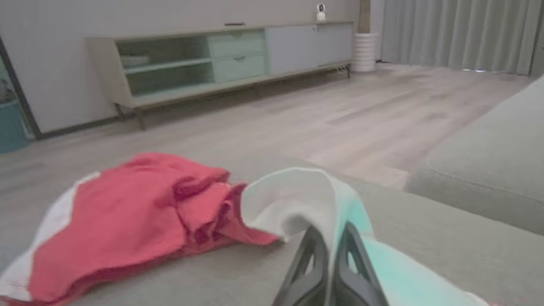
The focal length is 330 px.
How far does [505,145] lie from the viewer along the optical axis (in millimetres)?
493

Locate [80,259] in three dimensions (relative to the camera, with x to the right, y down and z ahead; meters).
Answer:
(-0.157, 0.089, 0.286)

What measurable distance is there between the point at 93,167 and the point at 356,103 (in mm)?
1598

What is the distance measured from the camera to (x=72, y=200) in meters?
0.401

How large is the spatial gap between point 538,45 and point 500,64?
0.348 meters

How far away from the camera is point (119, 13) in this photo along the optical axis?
7.310 feet

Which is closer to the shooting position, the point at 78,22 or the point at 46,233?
the point at 46,233

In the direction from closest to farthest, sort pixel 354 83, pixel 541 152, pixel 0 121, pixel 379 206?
pixel 379 206, pixel 541 152, pixel 0 121, pixel 354 83

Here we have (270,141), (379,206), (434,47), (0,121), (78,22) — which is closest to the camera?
(379,206)

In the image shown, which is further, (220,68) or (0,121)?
(220,68)

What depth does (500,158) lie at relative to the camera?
0.464 m

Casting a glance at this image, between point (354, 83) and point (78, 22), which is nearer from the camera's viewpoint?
point (78, 22)

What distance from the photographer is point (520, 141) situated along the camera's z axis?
49.4 cm

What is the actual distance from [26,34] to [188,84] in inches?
32.35

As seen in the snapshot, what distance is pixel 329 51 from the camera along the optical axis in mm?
2922

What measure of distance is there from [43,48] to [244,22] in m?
1.335

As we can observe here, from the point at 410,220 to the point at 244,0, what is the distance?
8.988 feet

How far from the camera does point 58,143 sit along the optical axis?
2.018 metres

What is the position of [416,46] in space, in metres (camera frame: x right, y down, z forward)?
(1.626, -1.202, 3.686)

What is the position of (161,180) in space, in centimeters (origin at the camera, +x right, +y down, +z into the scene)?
(-10.8, 2.8, 34.4)

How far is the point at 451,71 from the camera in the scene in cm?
328.2

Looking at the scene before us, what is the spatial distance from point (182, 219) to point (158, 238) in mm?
27

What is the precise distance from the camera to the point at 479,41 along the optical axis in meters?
3.153
